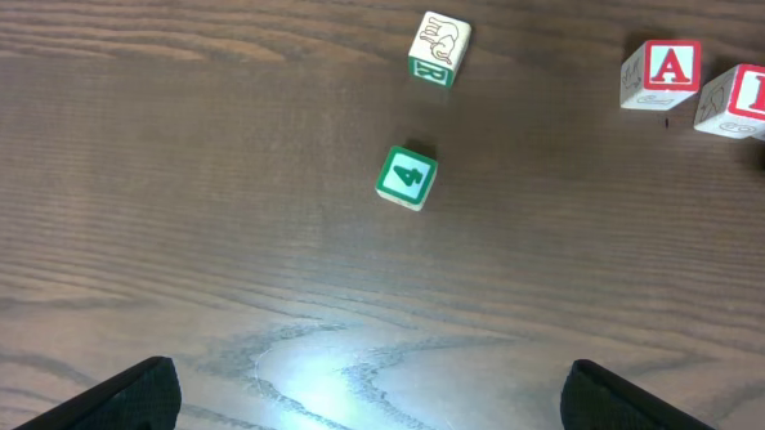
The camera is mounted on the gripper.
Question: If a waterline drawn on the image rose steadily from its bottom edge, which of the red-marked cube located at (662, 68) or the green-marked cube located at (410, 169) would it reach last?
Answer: the red-marked cube

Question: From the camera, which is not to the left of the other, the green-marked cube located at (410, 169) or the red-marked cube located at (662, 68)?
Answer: the red-marked cube

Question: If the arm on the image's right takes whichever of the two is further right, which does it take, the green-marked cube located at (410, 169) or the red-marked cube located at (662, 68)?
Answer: the red-marked cube

